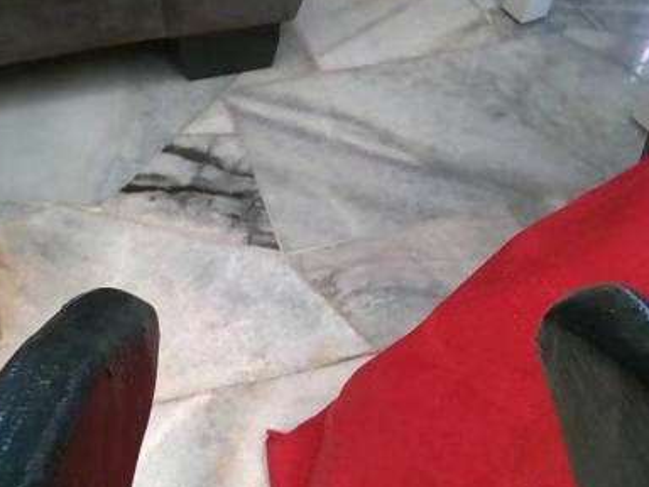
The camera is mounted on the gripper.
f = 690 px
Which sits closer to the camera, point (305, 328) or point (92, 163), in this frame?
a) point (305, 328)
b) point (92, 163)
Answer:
a)
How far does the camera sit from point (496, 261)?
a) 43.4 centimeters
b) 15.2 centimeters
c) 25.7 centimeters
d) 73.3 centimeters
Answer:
a)
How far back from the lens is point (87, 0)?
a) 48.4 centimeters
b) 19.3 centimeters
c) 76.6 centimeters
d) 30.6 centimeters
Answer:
c)
